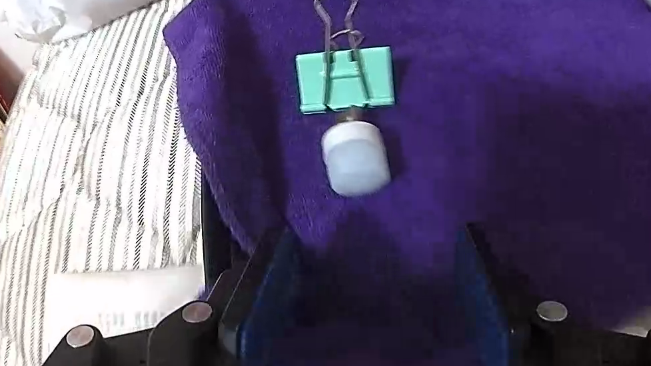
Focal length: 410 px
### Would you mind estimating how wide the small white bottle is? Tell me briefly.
Probably around 2.4 centimeters.

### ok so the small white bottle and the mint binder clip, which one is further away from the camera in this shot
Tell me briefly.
The mint binder clip lies farther out.

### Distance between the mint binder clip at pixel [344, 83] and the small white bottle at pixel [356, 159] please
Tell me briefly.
Straight line: 4.4 centimeters.

